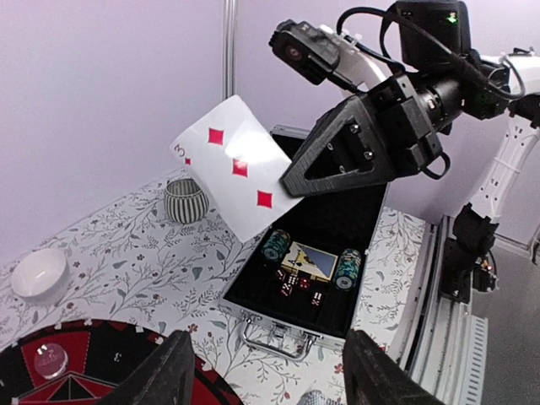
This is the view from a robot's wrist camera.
If someone said the case handle is nearer the camera than the card located at (234, 162), would they be right or wrong? Answer: Wrong.
Would a student be correct in claiming the camera is closer to the case handle than to the card located at (234, 162)? Answer: No.
